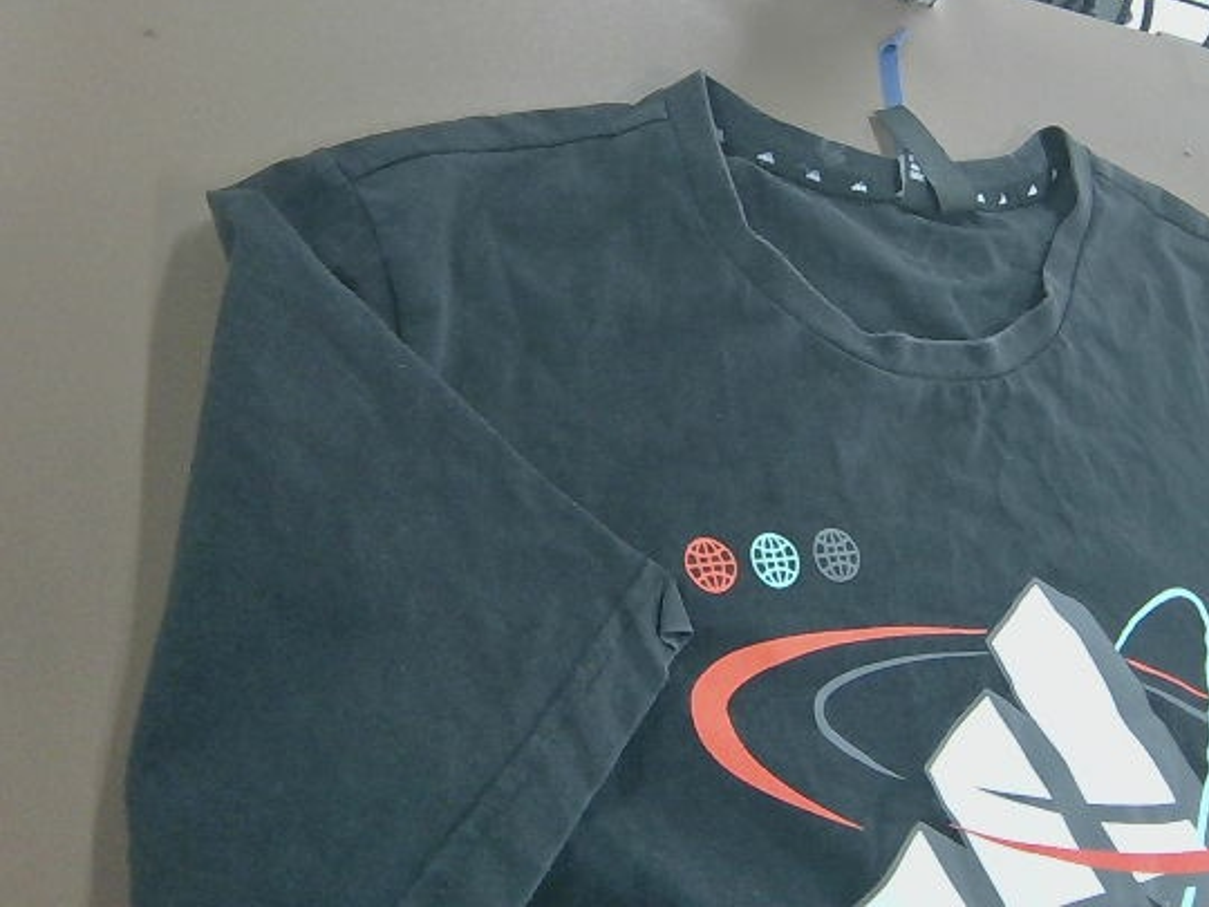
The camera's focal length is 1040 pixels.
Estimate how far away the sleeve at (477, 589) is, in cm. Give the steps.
True span ~ 13.4 cm
Edge pixels: (180, 544), (685, 621)
Span in the image = sqrt((685 - 180)**2 + (621 - 544)**2) = 511 px
Distance from the camera = focal length * true span / span in the image = 1040 * 13.4 / 511 = 27.3 cm
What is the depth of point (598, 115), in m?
0.37
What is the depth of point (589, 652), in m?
0.29
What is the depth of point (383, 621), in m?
0.27
